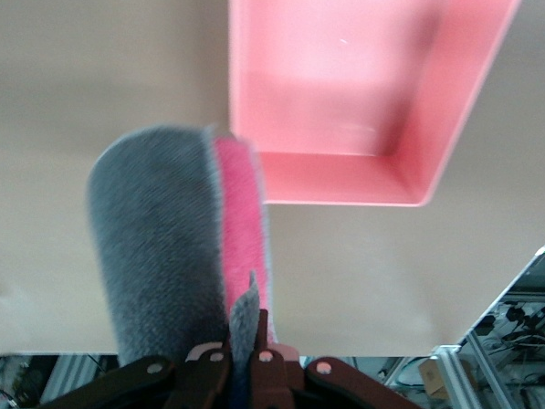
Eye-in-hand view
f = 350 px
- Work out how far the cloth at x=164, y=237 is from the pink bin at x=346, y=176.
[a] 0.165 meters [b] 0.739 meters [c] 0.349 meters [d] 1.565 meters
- [c] 0.349 meters
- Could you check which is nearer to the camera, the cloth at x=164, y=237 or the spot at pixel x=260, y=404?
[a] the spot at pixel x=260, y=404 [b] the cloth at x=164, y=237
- [a] the spot at pixel x=260, y=404
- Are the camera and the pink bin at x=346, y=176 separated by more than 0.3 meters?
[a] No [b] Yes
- [b] Yes
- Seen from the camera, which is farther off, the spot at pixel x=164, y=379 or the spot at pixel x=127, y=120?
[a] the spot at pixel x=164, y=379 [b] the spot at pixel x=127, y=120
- [b] the spot at pixel x=127, y=120
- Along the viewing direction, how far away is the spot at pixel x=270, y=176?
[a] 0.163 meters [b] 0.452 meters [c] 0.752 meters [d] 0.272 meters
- [b] 0.452 meters
